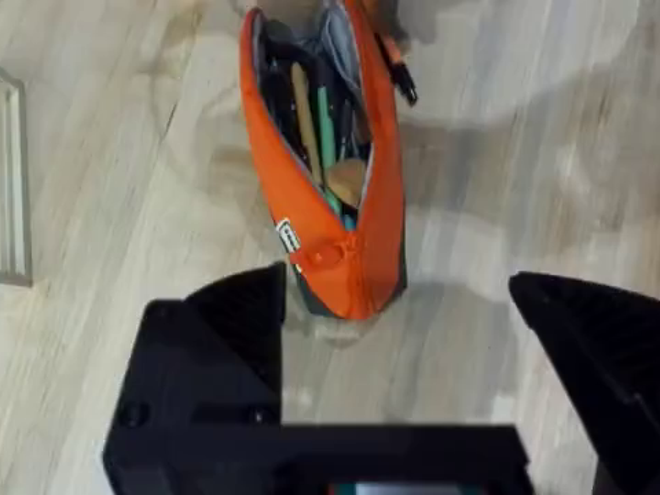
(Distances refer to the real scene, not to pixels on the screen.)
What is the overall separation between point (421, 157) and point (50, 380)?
0.35 metres

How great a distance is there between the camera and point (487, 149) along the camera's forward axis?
0.41 meters

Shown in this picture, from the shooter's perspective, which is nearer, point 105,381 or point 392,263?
point 392,263

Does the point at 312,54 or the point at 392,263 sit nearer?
the point at 392,263

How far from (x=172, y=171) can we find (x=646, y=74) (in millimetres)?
385

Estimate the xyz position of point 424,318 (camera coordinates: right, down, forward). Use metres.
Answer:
(0.070, 0.053, 0.385)

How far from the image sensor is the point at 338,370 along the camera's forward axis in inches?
14.91

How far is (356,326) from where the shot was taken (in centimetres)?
38.5

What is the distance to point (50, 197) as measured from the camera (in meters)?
0.41

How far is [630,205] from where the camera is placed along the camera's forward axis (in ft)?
1.30

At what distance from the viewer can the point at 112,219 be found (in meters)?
0.40

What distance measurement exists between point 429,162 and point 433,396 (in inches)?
7.06

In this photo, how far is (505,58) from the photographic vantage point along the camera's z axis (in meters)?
0.42

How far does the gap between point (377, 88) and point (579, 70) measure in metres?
0.20

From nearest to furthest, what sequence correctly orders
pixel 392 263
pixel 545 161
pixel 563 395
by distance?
pixel 392 263 → pixel 563 395 → pixel 545 161

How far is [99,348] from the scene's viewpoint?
0.39 metres

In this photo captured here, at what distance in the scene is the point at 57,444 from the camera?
0.37 metres

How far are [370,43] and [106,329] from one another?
29.1 centimetres

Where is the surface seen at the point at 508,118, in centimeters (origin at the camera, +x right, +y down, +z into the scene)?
(14.0, -10.2, 41.2)

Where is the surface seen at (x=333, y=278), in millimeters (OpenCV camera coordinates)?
(2, 20, 319)

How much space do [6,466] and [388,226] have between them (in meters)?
0.35

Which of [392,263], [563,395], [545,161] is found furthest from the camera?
[545,161]

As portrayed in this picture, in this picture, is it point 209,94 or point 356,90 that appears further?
point 209,94
